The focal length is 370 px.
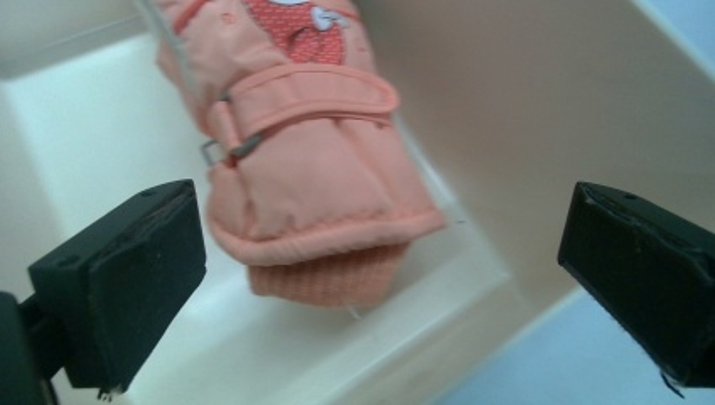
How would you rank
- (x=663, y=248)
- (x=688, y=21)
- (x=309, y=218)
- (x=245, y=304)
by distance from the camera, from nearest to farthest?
1. (x=663, y=248)
2. (x=309, y=218)
3. (x=245, y=304)
4. (x=688, y=21)

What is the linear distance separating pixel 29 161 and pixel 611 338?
34.6cm

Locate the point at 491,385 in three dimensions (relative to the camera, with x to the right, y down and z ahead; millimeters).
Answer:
(71, 97, 194)

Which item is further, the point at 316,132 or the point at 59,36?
the point at 59,36

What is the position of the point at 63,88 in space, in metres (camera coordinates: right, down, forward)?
(-0.178, -0.069, 0.220)

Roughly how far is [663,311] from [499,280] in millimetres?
154

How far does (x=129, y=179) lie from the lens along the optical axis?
0.207 m

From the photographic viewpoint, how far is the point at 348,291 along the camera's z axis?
0.450ft

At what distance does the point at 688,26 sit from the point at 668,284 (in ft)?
1.192

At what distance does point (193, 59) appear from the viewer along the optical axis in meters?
0.132

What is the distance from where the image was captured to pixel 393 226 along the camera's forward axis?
0.126 metres

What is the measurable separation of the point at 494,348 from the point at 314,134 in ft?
0.511

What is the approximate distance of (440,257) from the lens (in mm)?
213

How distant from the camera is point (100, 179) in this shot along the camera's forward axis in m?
0.205

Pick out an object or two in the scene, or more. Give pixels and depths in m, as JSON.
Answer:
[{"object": "padded salmon-pink glove", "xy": [311, 161], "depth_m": 0.123}]

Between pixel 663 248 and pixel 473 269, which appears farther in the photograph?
pixel 473 269

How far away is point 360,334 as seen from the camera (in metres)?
0.193

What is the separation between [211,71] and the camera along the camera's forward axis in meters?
0.130
